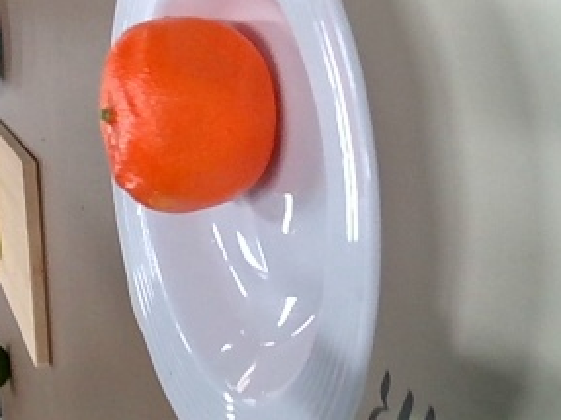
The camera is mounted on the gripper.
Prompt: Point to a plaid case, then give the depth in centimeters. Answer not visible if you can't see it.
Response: not visible

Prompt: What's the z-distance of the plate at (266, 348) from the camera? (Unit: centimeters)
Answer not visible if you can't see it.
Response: 30.3 cm.

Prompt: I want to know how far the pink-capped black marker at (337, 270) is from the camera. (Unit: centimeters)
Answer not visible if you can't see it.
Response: not visible

